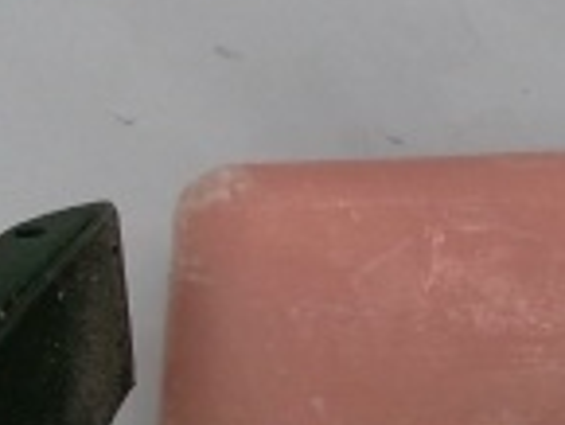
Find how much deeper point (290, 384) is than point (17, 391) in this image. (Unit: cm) 2.2 cm
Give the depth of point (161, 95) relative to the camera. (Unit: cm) 15.8 cm
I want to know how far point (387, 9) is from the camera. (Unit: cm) 16.2 cm
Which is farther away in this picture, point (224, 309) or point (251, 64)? Point (251, 64)
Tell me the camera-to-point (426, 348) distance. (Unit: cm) 9.7 cm
